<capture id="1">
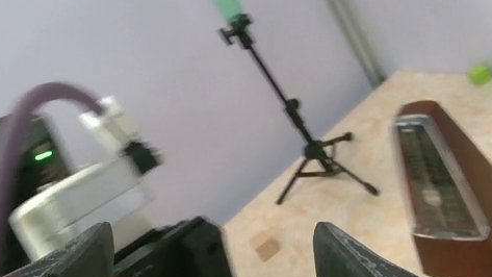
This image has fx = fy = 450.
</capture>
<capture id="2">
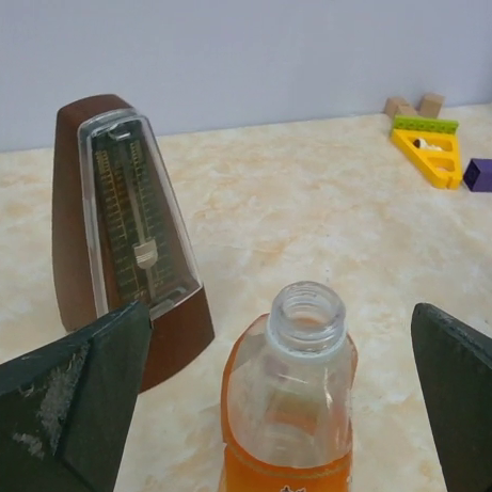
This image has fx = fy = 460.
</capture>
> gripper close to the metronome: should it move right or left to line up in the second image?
left
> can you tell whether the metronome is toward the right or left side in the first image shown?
right
